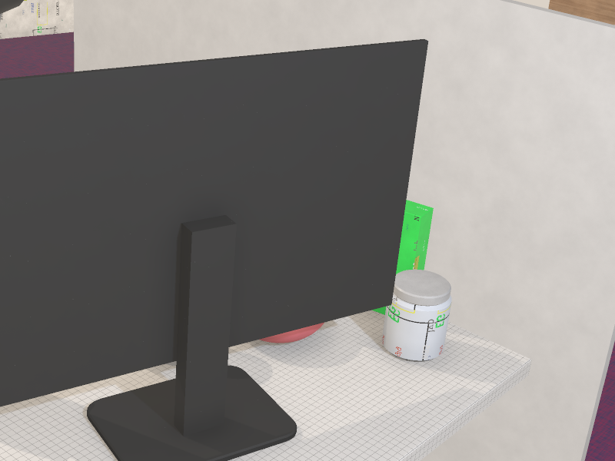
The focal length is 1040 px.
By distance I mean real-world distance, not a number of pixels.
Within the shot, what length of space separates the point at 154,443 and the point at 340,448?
0.222 metres

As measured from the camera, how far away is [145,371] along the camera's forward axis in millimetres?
1363

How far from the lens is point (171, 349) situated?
119.9 centimetres

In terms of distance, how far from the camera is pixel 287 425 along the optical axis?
1267 mm

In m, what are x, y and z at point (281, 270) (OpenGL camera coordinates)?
(-0.031, -0.048, -1.243)

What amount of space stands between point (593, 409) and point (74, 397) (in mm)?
916

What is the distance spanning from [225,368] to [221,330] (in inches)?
2.15

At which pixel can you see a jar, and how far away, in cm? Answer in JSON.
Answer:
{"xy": [417, 316], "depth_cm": 140.4}

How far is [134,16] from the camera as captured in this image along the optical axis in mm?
2232

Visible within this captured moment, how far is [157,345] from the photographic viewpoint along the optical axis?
1.185 meters

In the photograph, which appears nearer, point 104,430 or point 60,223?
point 60,223

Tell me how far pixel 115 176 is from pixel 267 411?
0.389 metres

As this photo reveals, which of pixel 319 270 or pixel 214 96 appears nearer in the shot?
pixel 214 96

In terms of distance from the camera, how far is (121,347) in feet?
3.802

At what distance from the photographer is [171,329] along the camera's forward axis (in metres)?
1.187

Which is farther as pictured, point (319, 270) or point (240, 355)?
point (240, 355)

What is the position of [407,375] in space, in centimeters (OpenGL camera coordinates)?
(13.5, -19.7, -140.9)

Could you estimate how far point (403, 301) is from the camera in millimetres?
1410
